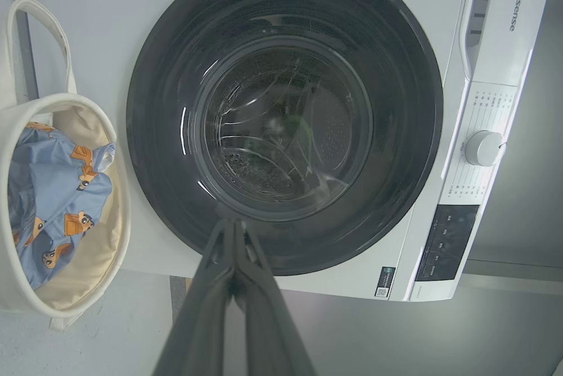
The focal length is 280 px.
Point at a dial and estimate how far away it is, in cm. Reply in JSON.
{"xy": [487, 145], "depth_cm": 44.2}
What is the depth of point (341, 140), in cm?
47.7
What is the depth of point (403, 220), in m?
0.490
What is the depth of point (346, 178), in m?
0.485
